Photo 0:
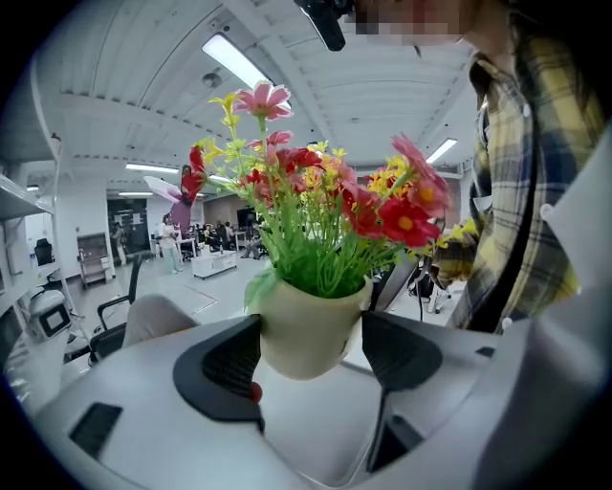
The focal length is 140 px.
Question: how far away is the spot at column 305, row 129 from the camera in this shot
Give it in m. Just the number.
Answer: 2.48

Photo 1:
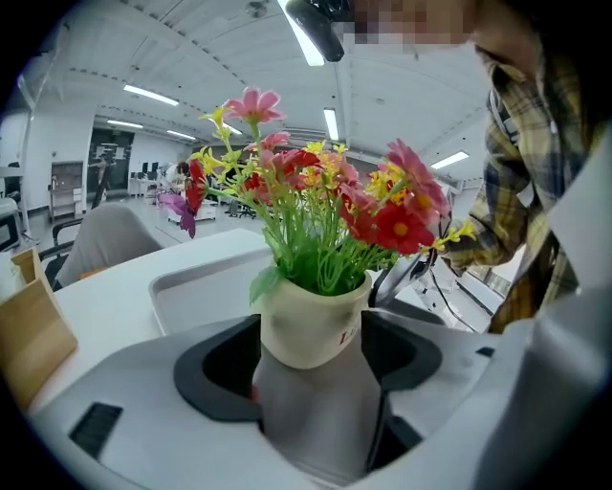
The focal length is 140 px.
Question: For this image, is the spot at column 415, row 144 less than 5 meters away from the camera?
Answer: yes

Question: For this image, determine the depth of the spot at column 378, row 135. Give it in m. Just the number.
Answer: 2.91

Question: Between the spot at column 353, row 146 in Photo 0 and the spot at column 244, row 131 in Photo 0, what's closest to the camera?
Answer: spot at column 244, row 131 in Photo 0

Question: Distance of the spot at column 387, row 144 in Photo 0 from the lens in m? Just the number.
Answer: 2.62

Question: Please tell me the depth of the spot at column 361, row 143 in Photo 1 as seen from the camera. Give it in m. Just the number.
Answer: 3.62

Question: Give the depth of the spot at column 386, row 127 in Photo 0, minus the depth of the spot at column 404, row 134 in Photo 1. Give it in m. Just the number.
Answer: -0.33

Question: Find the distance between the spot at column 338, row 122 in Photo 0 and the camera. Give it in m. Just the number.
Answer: 2.22

